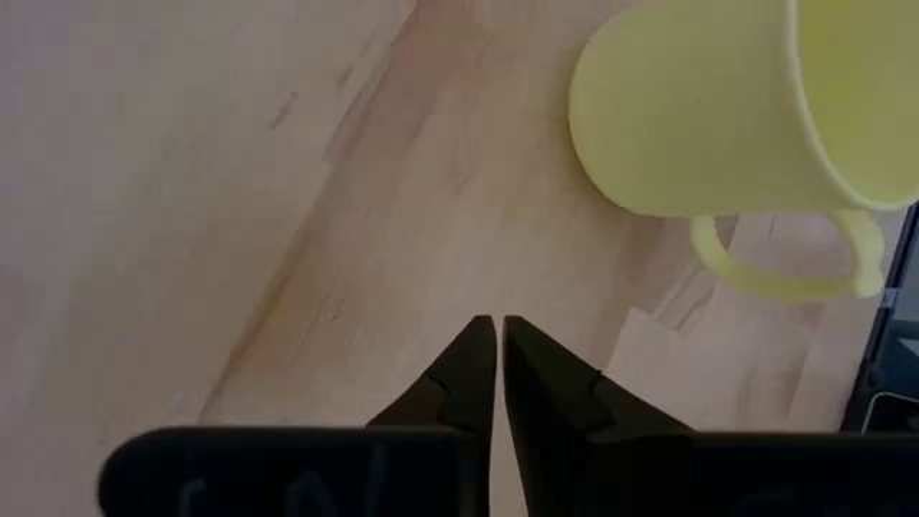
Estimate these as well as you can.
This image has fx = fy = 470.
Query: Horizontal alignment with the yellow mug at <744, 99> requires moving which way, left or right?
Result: Right
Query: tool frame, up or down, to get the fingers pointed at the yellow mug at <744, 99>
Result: Up
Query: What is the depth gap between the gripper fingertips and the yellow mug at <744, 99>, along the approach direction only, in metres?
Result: 0.030 metres
